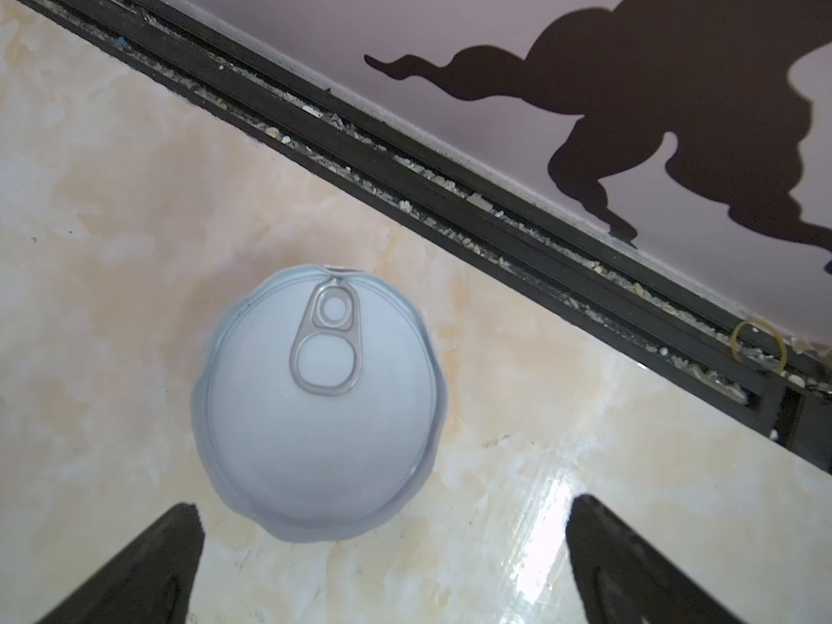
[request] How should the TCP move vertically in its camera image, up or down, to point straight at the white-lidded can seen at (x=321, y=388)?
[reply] up
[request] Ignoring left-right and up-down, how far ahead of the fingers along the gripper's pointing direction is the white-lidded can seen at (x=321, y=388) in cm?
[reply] 2.9 centimetres
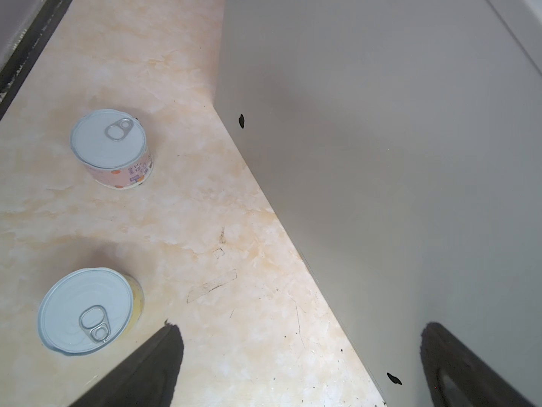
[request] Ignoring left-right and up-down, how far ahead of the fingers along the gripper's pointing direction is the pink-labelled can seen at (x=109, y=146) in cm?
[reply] 22.8 centimetres
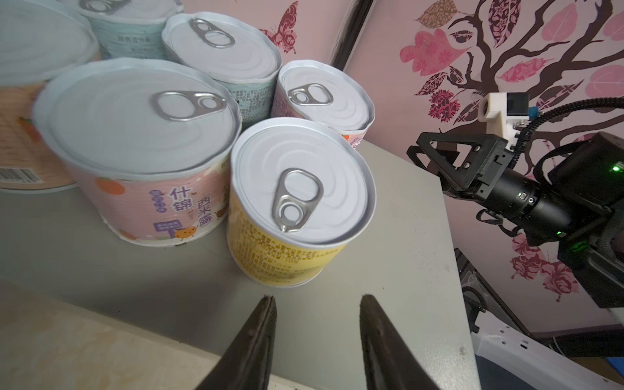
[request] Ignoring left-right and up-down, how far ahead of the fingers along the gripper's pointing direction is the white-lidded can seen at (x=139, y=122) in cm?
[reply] 3.3 centimetres
